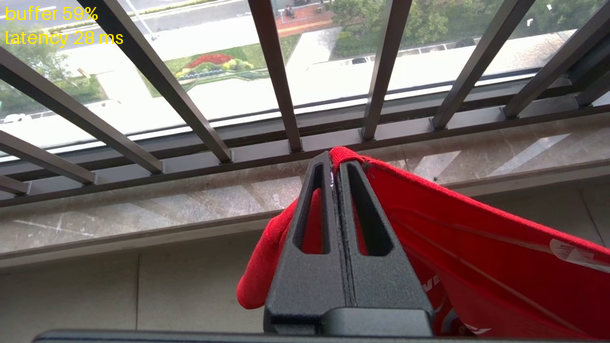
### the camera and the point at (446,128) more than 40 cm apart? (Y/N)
Y

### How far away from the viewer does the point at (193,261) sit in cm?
83.4 cm

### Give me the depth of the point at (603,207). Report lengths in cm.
80.8 cm

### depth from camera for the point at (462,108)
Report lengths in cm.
55.8 cm

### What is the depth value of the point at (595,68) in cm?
50.0 cm

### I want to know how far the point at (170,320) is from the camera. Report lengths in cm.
79.5 cm

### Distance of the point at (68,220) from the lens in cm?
66.1 cm

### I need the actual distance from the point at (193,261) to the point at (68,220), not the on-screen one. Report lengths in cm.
30.2 cm

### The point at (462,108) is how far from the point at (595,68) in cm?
20.4 cm

